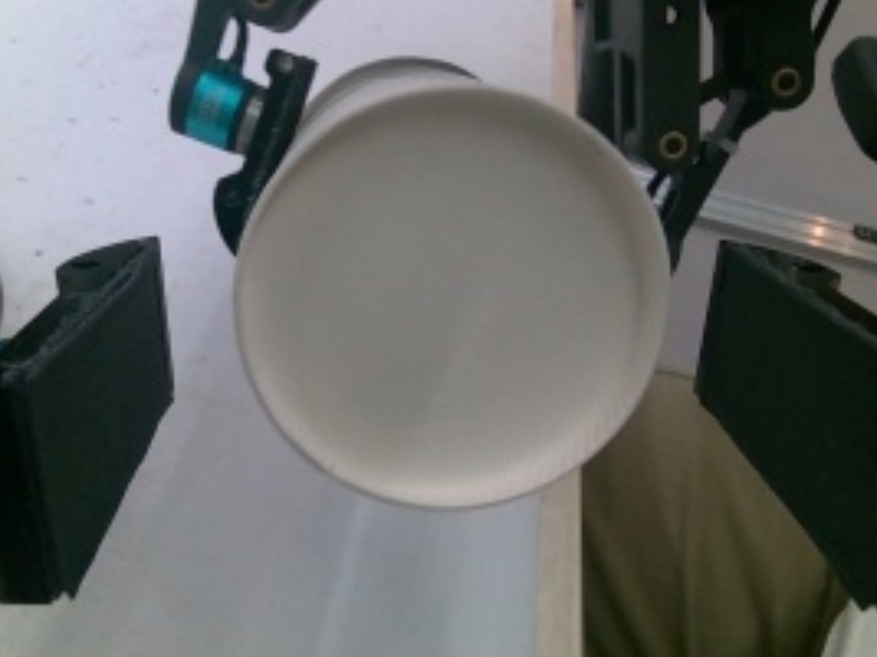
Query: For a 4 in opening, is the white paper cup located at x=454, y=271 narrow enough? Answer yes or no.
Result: yes
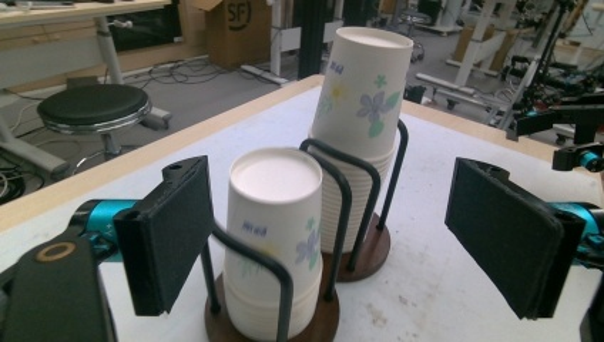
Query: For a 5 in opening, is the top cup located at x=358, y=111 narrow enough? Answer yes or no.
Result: yes
